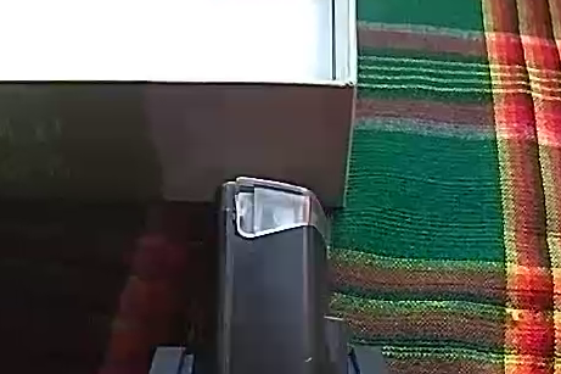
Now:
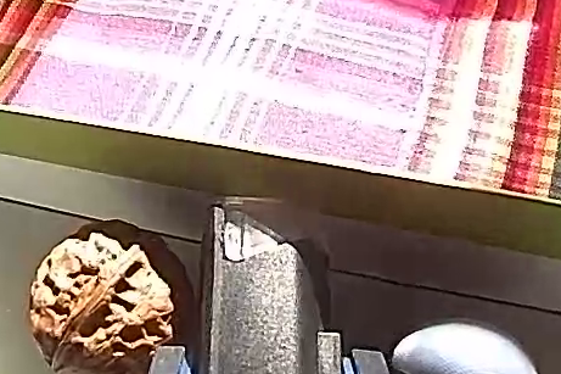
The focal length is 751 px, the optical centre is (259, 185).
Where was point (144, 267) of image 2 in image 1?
out of view
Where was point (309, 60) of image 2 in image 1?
out of view
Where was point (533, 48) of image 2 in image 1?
out of view
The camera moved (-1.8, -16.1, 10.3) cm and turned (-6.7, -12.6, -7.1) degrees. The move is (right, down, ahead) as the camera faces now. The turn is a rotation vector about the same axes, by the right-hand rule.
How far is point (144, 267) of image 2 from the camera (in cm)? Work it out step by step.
In image 1: out of view, so can't triangulate
Depth ≈ 12.5 cm
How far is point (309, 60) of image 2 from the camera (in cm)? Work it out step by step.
In image 1: out of view, so can't triangulate
Depth ≈ 17.6 cm
